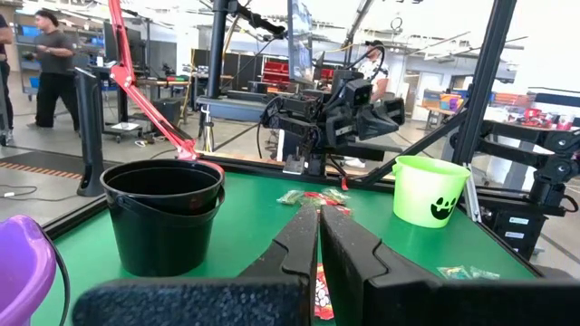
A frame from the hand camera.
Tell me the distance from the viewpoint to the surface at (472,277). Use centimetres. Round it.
42
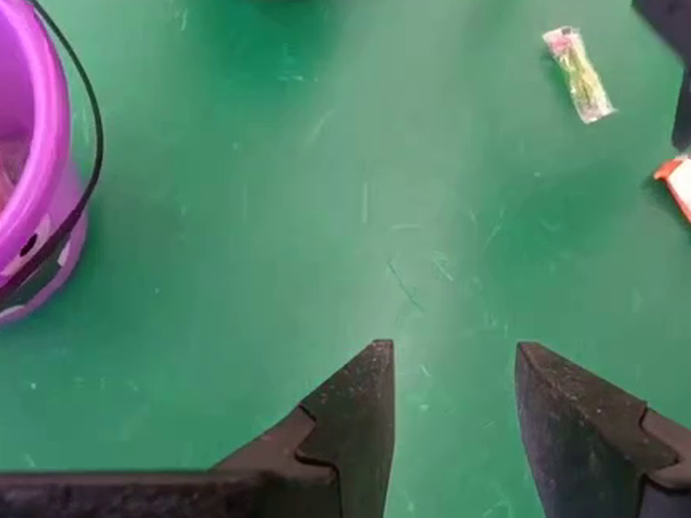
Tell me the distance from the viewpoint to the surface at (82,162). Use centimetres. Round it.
32
